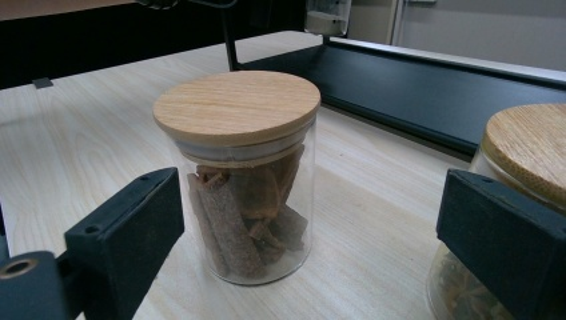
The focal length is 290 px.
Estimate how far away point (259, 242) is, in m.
0.128
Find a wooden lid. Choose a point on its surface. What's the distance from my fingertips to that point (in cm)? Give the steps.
Where the fingertips would meet: pixel (305, 177), depth ≈ 11.2 cm
Wooden lid: pixel (242, 108), depth ≈ 11.1 cm
Ahead = object depth - fingertip depth = 11.1 - 11.2 = -0.1 cm
Right of the fingertips ≈ -2.4 cm
Down from the fingertips ≈ -2.6 cm
Distance = sqrt(ahead^2 + right^2 + down^2) = sqrt((-0.1)^2 + (-2.4)^2 + (-2.6)^2) = 3.5 cm
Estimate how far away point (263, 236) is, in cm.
12.7
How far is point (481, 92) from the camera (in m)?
0.312
